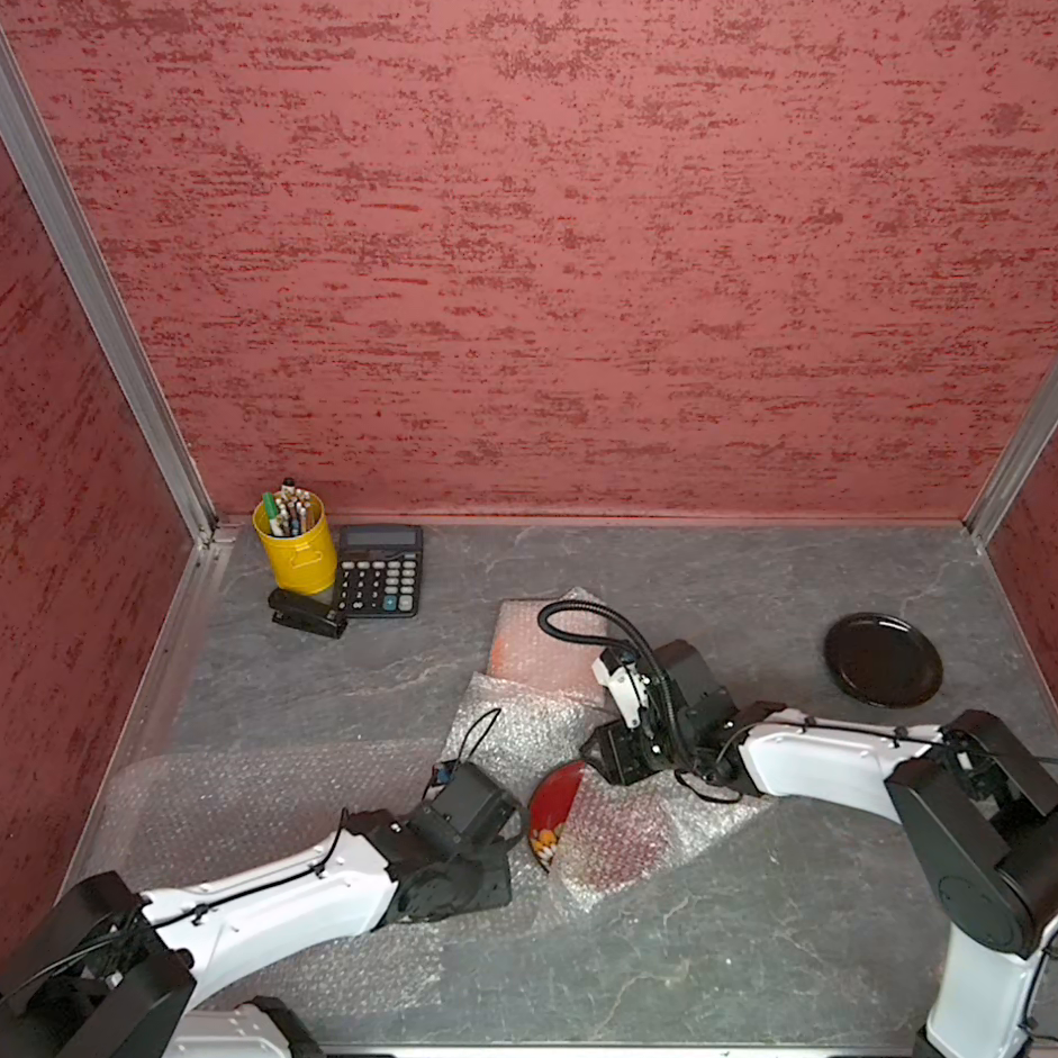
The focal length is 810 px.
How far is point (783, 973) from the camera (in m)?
0.835
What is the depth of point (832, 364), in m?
1.049
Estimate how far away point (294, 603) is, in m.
1.103
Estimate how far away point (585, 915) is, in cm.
85.9
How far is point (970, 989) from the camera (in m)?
0.592
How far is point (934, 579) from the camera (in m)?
1.175
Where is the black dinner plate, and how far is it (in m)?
(865, 652), 1.078 m
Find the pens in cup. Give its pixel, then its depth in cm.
(290, 511), 101.4 cm
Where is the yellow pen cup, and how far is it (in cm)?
(296, 533), 105.3 cm
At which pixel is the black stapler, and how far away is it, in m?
(307, 613), 1.089 m
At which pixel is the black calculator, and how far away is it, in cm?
(380, 566), 114.5 cm
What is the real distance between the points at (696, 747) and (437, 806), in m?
0.239
